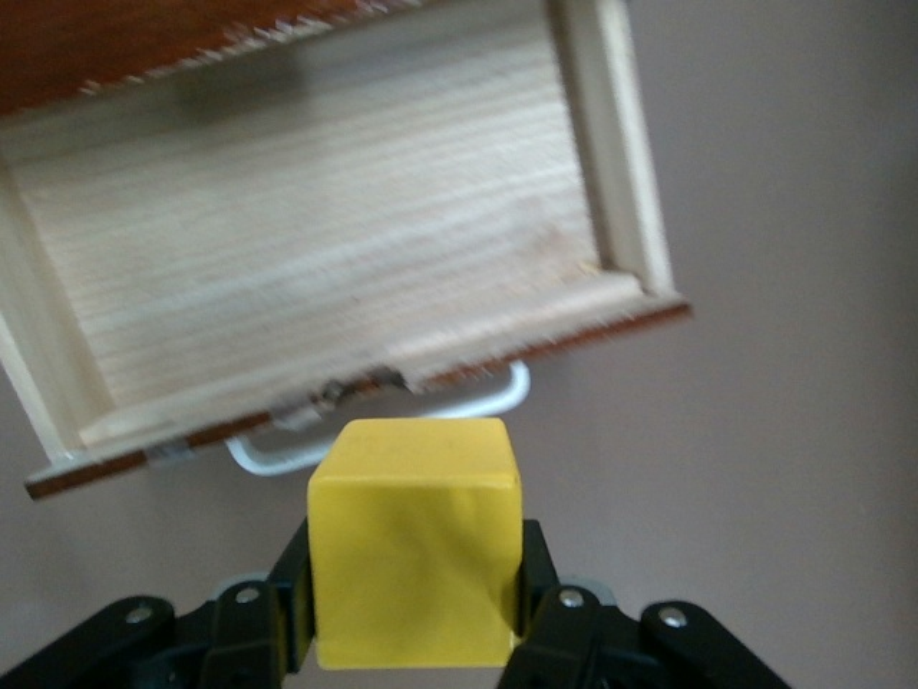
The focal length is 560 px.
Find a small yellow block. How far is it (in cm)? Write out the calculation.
Pixel: (416, 498)
Edge pixels: (311, 545), (521, 541)
Size in pixels = sqrt((521 - 311)^2 + (545 - 541)^2) = 210 px
True size ≈ 5.0 cm
Distance from the camera = focal length * true size / size in pixels = 560 * 5.0 / 210 = 13.3 cm
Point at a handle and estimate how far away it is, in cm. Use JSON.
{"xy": [263, 462], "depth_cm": 29.5}
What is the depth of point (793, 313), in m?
0.47
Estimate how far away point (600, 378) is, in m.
0.46
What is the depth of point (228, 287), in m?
0.31
